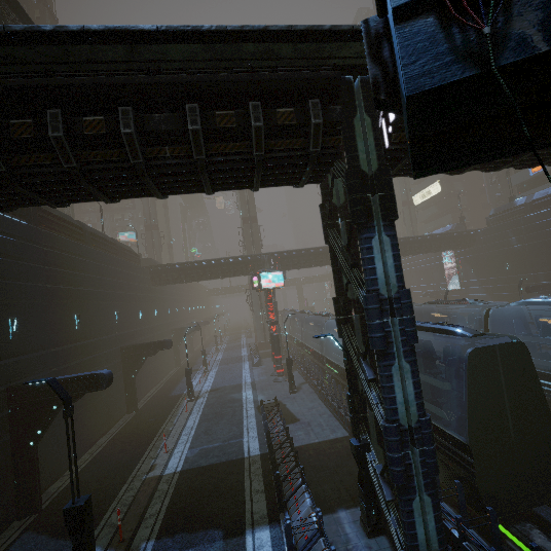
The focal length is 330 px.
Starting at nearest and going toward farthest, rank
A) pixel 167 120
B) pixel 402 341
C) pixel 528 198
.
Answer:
pixel 167 120 → pixel 402 341 → pixel 528 198

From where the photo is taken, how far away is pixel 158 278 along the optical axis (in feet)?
118

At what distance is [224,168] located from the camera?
7957 mm

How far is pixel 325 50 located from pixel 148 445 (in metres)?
19.6

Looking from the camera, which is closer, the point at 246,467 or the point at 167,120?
the point at 167,120

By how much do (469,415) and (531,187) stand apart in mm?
46713

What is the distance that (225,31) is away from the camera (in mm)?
6365

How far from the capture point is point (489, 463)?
29.5 feet

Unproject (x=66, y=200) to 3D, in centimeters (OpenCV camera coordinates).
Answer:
(-552, -198, 898)

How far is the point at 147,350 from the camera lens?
25.3m

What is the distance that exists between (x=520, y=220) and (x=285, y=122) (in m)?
36.7

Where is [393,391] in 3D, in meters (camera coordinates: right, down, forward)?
(2.72, 2.66, 7.45)

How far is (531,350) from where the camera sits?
16927 mm

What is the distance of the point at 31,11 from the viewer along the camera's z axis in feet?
135

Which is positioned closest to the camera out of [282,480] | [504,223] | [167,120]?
[167,120]

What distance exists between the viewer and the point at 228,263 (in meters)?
36.6

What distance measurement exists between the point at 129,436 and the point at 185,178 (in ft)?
59.1

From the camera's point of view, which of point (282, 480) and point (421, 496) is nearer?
point (421, 496)

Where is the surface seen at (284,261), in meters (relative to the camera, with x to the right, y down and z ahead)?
(1.07, -1.60, 37.42)

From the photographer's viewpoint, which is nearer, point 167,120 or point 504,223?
point 167,120

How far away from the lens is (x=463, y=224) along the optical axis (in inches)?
1817

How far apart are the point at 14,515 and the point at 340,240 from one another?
16.0 metres

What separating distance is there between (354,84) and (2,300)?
49.5ft
